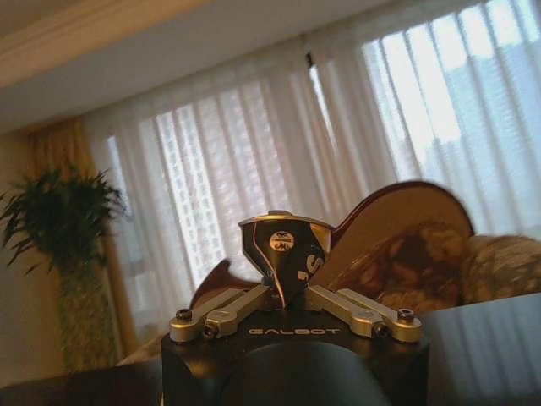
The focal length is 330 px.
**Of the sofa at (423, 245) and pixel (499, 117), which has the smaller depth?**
the sofa at (423, 245)

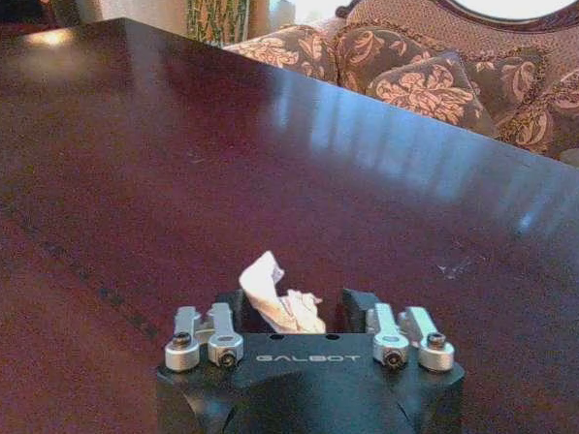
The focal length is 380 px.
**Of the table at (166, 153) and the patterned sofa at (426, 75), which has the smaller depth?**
the table

